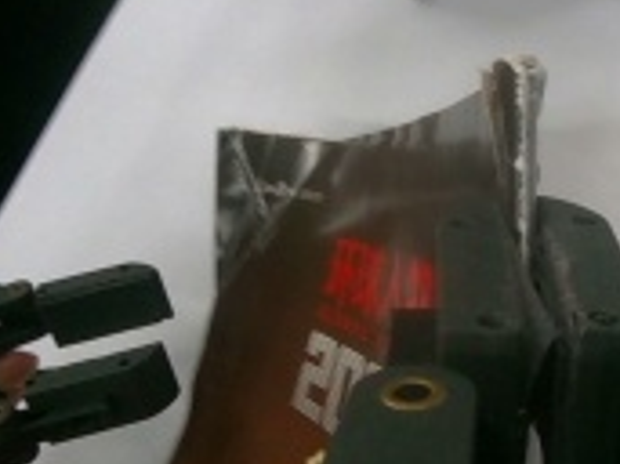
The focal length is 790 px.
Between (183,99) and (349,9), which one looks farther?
(183,99)

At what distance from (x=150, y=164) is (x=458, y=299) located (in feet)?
1.152

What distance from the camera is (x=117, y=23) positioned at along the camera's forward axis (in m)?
0.532

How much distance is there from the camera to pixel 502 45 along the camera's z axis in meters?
0.269

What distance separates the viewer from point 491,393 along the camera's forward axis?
7.8cm

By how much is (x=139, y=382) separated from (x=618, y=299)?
0.195m

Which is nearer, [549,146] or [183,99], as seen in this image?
[549,146]

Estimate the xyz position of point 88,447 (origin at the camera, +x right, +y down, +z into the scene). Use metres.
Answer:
(-0.090, 0.090, 0.352)

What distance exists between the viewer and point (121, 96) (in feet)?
1.577

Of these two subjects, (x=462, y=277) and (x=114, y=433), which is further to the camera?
(x=114, y=433)

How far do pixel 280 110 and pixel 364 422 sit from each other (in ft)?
0.968

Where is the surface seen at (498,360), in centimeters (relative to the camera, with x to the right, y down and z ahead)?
(1.9, 1.3, 7.7)

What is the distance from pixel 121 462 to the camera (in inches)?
13.02

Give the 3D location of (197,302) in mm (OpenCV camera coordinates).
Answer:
(-44, 29, 338)

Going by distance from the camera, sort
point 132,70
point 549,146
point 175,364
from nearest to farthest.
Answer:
point 549,146
point 175,364
point 132,70

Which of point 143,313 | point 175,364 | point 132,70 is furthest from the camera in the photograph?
point 132,70

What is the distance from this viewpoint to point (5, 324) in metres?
0.286

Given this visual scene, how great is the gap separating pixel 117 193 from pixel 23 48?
35.97 inches

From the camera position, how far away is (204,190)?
0.371m

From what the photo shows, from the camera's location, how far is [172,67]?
450mm

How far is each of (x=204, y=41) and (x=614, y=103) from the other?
26.5 centimetres

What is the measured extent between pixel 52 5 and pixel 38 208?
86.3 cm

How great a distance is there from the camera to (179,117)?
419mm
